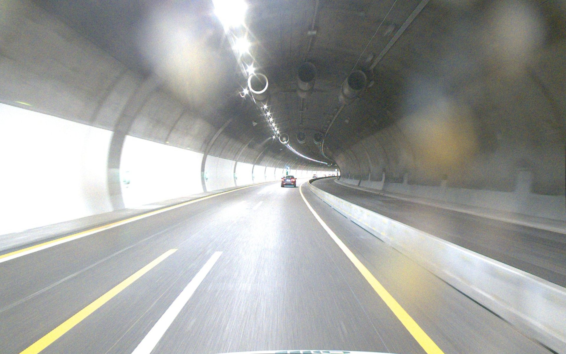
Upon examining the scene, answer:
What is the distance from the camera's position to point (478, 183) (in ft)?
79.6

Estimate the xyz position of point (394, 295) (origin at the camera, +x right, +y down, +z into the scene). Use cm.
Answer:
(138, 148, 612)

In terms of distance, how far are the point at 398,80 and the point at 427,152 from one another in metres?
7.17

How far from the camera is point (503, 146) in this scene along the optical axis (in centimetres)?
2146

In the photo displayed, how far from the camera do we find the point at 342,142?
7160 centimetres

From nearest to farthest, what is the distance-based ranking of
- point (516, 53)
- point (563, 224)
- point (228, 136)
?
point (563, 224), point (516, 53), point (228, 136)

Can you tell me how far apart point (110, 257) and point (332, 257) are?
160 inches

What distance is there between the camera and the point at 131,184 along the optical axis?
21484 mm

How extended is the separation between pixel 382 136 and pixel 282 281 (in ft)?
126

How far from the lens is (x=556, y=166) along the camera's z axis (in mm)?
17446

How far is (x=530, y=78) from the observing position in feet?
55.8

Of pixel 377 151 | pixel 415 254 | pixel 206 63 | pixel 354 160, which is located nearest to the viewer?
pixel 415 254

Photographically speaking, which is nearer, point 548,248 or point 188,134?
point 548,248

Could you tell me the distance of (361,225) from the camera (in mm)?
14575

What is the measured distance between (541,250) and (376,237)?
11.8 feet

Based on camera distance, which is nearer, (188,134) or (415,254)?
(415,254)

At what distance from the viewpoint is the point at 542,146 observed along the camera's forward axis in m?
18.2

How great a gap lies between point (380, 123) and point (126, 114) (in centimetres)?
2578

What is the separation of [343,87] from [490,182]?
11.5 metres

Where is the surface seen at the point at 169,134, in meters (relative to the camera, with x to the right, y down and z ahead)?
(-6.60, -2.11, 26.55)

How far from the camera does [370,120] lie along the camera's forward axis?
4270cm

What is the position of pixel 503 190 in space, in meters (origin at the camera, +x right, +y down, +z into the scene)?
(9.69, 0.71, 21.38)

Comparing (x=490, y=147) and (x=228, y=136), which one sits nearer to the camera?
(x=490, y=147)
